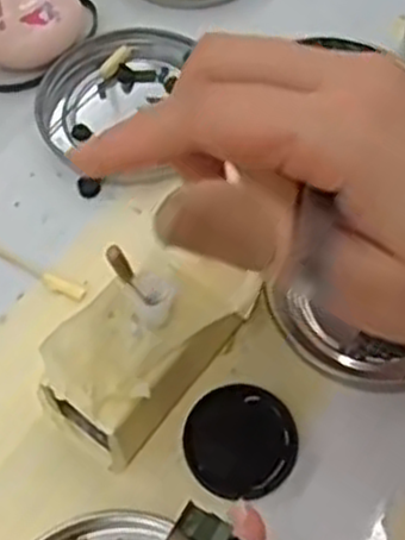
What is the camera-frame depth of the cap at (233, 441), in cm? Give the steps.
Edge pixels: (240, 382), (241, 500)
Physical span across the view ~ 3.8 cm
Span in the image = sqrt((241 - 240)**2 + (500 - 382)**2) = 118 px
Focal length ~ 900 px
Distance = focal length * physical span / span in the image = 900 * 3.8 / 118 = 29.0 cm
